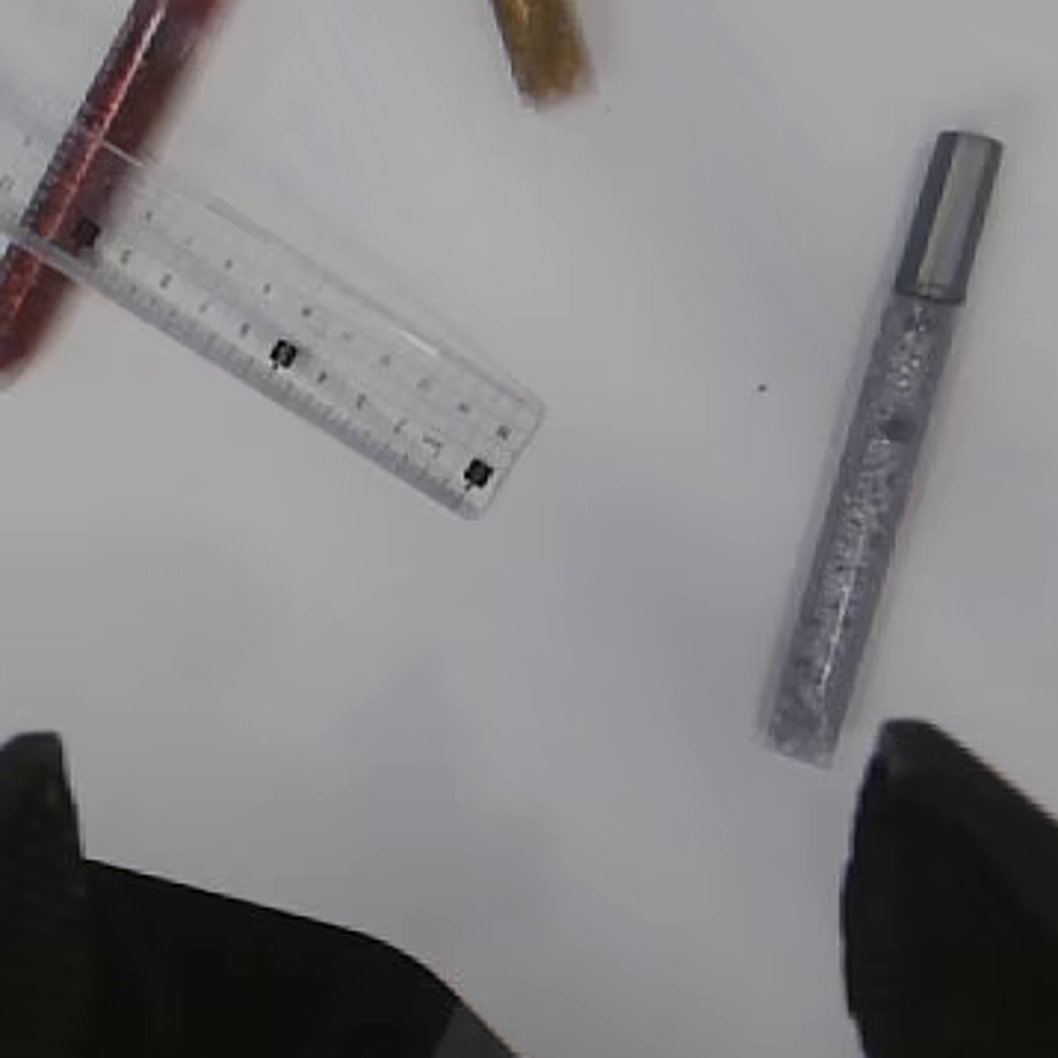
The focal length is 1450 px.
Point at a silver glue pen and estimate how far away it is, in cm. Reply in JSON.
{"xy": [879, 450], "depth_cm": 28.8}
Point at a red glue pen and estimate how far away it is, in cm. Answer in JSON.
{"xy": [104, 107], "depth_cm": 31.2}
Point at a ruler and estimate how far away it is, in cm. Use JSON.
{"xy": [193, 270], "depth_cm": 31.5}
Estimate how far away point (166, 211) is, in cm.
31.5
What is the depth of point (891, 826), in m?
0.107
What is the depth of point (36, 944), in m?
0.106
